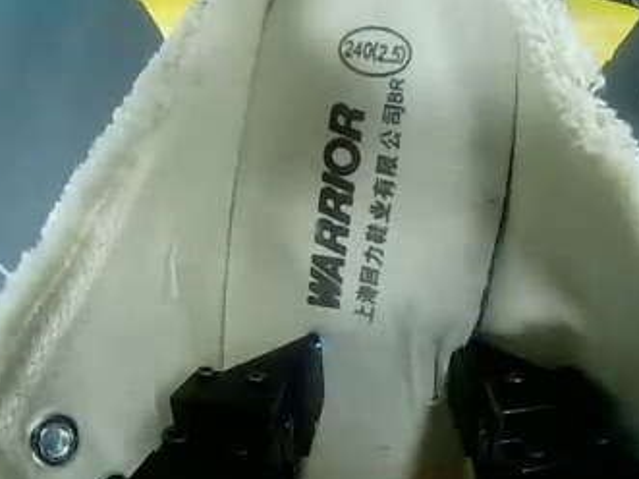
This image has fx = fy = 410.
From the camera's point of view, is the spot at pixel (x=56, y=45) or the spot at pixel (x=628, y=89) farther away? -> the spot at pixel (x=56, y=45)
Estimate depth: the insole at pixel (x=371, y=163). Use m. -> 0.095 meters
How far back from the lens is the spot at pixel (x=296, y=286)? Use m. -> 0.104 meters
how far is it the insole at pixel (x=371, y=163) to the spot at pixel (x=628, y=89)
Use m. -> 0.079 meters
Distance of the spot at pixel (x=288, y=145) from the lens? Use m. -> 0.099 meters
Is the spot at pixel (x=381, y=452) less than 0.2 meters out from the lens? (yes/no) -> yes
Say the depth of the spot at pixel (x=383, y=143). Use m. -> 0.094 meters
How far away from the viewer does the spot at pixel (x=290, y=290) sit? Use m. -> 0.105 meters
